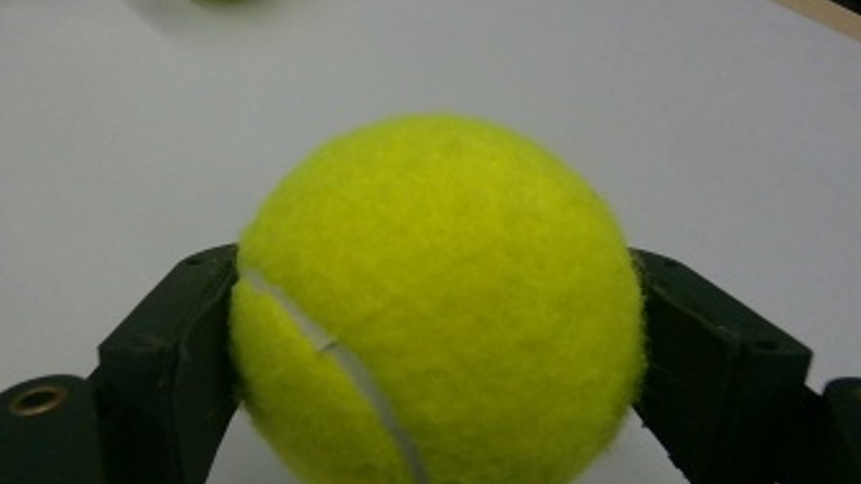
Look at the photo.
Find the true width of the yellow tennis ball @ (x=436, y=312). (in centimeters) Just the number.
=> 5.8
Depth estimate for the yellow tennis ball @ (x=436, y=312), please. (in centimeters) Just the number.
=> 6.8
